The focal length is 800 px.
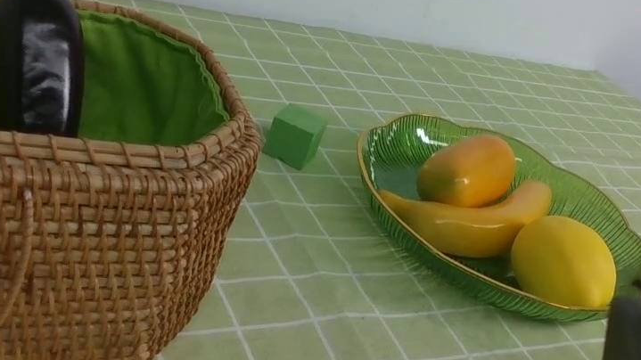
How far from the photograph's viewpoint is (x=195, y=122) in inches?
16.47

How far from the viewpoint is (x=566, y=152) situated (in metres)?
0.81

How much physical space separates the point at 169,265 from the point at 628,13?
0.85 m

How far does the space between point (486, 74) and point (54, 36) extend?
64.3cm

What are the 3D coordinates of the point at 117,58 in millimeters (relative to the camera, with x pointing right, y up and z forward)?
(-109, 66, 442)

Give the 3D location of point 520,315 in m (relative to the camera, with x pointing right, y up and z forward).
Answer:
(0.133, -0.091, 0.534)

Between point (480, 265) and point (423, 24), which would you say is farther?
point (423, 24)

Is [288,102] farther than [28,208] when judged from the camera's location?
Yes

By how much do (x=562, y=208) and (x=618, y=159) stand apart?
0.780 feet

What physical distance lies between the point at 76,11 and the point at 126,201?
0.392 ft

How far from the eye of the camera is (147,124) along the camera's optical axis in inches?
17.73

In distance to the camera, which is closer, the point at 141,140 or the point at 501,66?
the point at 141,140

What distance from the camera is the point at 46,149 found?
317mm

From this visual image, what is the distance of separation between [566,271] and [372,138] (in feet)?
0.60

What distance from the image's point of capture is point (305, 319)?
460 mm

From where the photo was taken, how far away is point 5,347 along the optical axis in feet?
1.16

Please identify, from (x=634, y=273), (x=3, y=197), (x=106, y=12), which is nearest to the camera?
(x=3, y=197)

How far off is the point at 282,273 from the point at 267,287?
2.0 cm

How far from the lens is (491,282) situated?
1.608 ft

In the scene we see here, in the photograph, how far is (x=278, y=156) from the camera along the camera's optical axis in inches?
23.62

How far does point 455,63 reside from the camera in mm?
926

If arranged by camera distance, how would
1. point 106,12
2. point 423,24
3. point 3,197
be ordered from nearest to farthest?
point 3,197
point 106,12
point 423,24

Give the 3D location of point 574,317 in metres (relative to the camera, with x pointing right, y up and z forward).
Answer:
(0.164, -0.089, 0.513)
